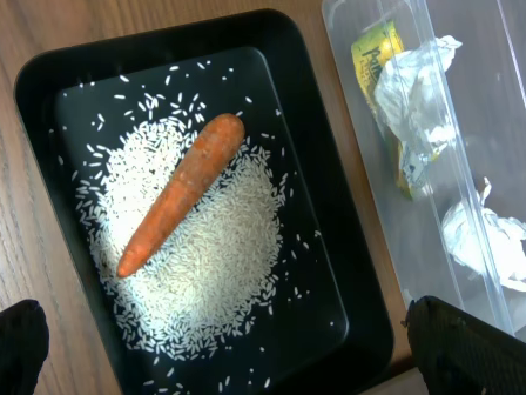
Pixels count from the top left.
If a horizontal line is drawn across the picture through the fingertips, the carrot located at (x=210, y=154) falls above it.
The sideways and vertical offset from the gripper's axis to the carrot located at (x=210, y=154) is 0.009 meters to the left and 0.021 meters down.
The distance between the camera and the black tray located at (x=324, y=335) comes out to 0.304 meters.
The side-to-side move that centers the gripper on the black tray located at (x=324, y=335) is 0.080 meters to the right.
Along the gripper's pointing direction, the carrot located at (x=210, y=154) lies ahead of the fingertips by 0.163 meters.
